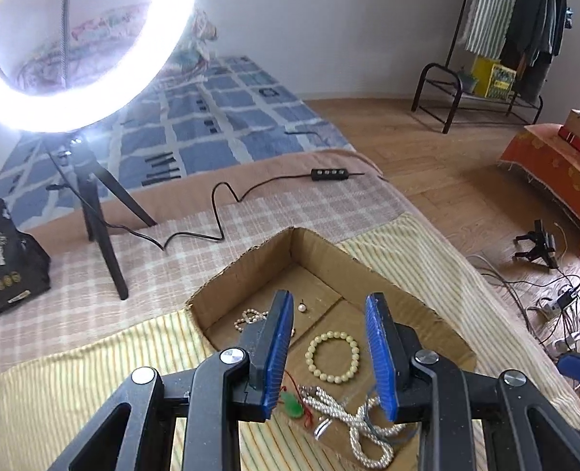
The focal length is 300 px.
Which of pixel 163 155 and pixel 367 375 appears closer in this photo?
pixel 367 375

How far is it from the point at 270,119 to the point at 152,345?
2.067ft

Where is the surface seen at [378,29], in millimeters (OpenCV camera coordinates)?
(502, -1262, 1444)

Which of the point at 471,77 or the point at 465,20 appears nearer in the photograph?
the point at 465,20

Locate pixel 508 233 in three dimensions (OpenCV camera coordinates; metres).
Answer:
(0.865, 0.001, 0.957)

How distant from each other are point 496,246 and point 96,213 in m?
1.157

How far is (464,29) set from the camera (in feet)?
3.994

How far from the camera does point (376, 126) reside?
1.492m

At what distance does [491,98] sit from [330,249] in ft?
6.842

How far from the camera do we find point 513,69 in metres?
1.521

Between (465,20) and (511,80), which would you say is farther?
(511,80)

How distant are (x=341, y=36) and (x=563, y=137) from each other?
4.767 feet

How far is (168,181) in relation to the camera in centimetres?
53.1

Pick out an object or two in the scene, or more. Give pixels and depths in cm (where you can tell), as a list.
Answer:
- open cardboard box [403, 301]: 30.0 cm
- tripod [86, 175]: 28.5 cm
- small pearl bracelet [249, 318]
- clothes rack [495, 45]: 132.0 cm
- single pearl [301, 306]: 33.5 cm
- cream bead bracelet [332, 352]

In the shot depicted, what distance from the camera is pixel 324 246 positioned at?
13.47 inches

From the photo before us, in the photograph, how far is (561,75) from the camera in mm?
1530

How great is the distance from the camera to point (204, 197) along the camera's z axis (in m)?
0.478

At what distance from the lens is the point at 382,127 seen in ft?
4.918
